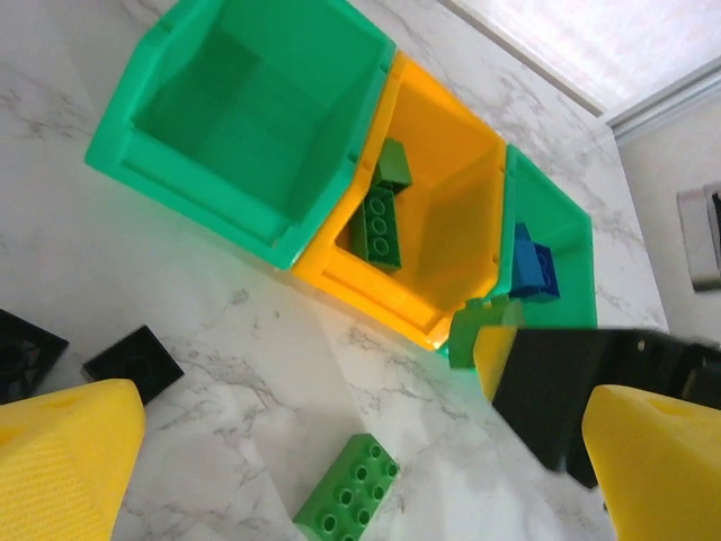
<question>distance from the flat green lego at (347, 502) to the spot at pixel (530, 125), in millimeters? A rough figure will do. Don't use digits.</question>
<answer>five hundred twenty-two millimetres</answer>
<question>Say the depth of the spot at pixel (549, 484). In millimeters, please. A rough figure will do. Don't use digits.</question>
<answer>three hundred seventy-nine millimetres</answer>
<question>How far back from the lens is the flat green lego at (347, 502), in millimeters? A rough figure will do. Don't use digits.</question>
<answer>two hundred forty-six millimetres</answer>
<question>Please identify which of the spot at pixel (530, 125) and the spot at pixel (397, 254) is nearest the camera.</question>
<answer>the spot at pixel (397, 254)</answer>
<question>Could you figure out which of the spot at pixel (100, 497) and the spot at pixel (379, 292) is farther away?</question>
<answer>the spot at pixel (379, 292)</answer>
<question>Which object, the spot at pixel (70, 72) or the spot at pixel (490, 336), has more distance to the camera?</question>
<answer>the spot at pixel (70, 72)</answer>
<question>What is the direct line distance between the spot at pixel (490, 336) and the spot at pixel (549, 484), in millimeters? A rough figure will do. Don't use digits.</question>
<answer>two hundred sixty-two millimetres</answer>
